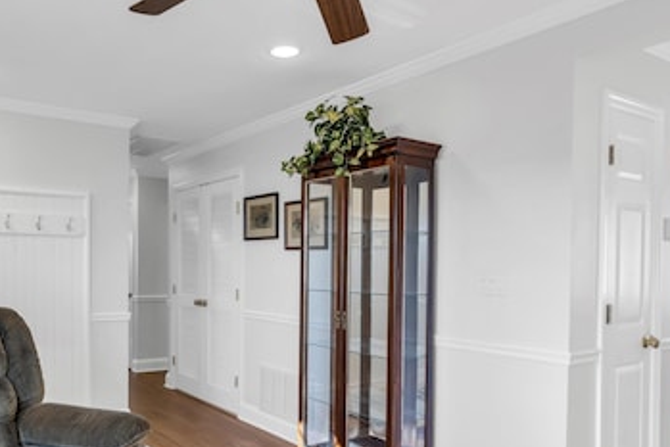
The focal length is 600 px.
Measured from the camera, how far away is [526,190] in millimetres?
2945

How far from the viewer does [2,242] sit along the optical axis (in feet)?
12.2

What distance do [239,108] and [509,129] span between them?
6.32 feet

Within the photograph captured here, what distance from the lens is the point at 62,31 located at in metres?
2.74

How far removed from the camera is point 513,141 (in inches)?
119

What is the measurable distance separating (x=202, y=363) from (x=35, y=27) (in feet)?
11.1

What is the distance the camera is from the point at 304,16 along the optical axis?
2.74 metres

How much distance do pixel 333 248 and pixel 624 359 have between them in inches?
59.0

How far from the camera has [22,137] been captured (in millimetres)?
3865

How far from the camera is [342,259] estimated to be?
3.38 meters

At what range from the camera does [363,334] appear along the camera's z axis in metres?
3.34

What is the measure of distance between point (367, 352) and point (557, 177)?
127 cm

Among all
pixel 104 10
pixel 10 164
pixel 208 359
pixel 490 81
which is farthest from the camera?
pixel 208 359

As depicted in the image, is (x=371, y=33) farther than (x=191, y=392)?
No

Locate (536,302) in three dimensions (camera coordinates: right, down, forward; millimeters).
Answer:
(878, 364, 2875)

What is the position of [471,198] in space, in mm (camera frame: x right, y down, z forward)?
(652, -113, 3177)

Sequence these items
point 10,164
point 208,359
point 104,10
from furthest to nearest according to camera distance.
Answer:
point 208,359
point 10,164
point 104,10

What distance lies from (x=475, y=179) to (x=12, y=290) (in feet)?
9.79

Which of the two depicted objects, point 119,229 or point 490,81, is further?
point 119,229

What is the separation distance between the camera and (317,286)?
357 centimetres

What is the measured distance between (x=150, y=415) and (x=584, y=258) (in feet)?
11.3

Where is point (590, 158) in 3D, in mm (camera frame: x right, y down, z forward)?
(1080, -270, 2892)

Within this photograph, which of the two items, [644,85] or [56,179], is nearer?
[644,85]
